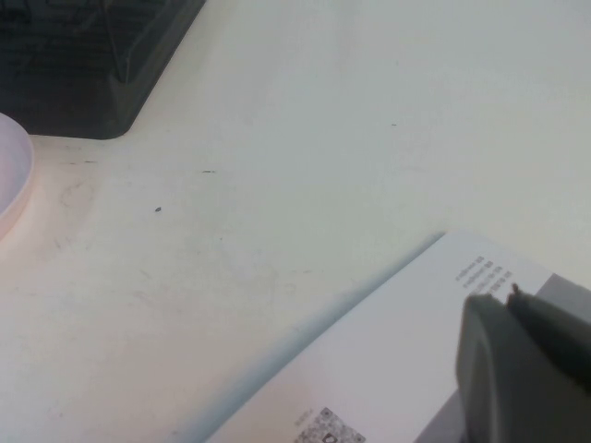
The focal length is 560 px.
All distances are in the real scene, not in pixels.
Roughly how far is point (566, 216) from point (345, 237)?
0.437ft

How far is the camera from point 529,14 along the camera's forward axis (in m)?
0.573

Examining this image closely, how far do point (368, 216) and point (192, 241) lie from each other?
10.5cm

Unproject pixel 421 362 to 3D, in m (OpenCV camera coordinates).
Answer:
(0.060, 0.060, 0.251)

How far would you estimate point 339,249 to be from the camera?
12.24 inches

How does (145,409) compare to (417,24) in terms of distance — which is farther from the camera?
(417,24)

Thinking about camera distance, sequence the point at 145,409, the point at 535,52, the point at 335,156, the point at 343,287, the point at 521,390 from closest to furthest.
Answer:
the point at 521,390 < the point at 145,409 < the point at 343,287 < the point at 335,156 < the point at 535,52

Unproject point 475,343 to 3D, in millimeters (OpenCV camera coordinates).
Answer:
(36, 22, 108)

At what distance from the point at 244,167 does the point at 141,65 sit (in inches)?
4.98

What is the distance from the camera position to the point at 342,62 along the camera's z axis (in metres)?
0.489

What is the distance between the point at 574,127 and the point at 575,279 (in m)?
0.161

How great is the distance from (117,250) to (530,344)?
0.257 metres

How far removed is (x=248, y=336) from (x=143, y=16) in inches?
12.17

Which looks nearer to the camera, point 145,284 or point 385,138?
point 145,284

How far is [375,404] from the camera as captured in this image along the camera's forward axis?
23.5cm

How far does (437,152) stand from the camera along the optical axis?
0.384 m

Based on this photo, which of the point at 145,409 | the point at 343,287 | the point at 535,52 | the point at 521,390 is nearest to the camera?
the point at 521,390

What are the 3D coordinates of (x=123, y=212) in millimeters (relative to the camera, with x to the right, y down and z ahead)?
(-99, -9, 335)

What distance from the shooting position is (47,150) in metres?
0.383

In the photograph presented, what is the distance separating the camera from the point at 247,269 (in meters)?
0.299

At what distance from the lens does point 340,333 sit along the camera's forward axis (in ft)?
0.865

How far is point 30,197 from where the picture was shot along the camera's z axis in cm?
34.6

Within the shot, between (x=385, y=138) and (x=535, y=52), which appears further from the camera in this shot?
(x=535, y=52)
